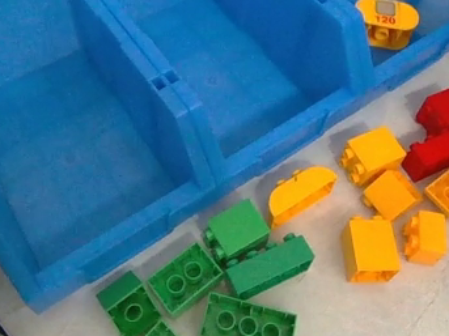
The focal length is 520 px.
remaining stroke from fingertips to the blue tray at (x=105, y=88) - 380 millimetres
lateral correction for the blue tray at (x=105, y=88) - 92 millimetres to the left
